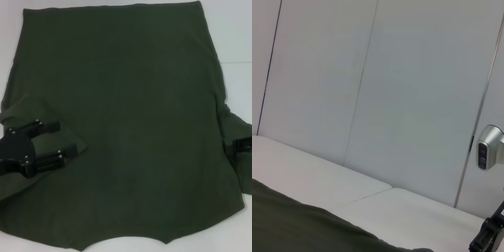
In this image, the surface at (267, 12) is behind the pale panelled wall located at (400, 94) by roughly 14.6 cm.
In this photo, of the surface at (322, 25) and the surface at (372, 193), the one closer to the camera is the surface at (372, 193).
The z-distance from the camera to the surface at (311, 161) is 102.4 cm.
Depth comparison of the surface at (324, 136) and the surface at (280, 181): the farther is the surface at (324, 136).
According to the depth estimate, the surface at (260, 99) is 118.1 cm from the camera.
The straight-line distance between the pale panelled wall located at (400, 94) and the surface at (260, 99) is 54.1 cm.
